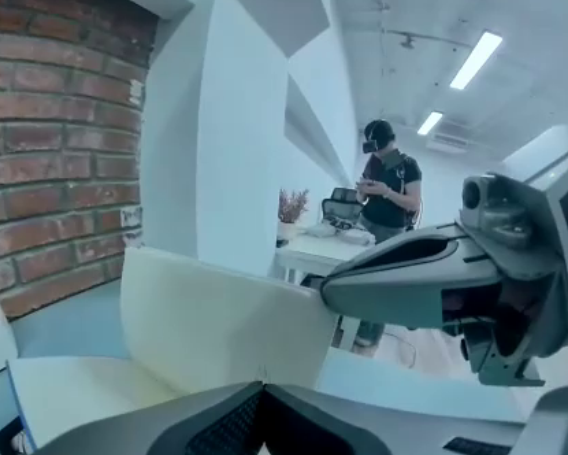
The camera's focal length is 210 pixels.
[request] How far off is the spot at (x=264, y=263) from whoever took this picture? Give it in inches.
[reply] 29
[request] How far off is the notebook @ (x=219, y=318) from whoever took this picture? Give it in inches.
[reply] 6
[request] How far off is the spot at (x=449, y=195) from whoever took this picture? Give it in inches.
[reply] 178
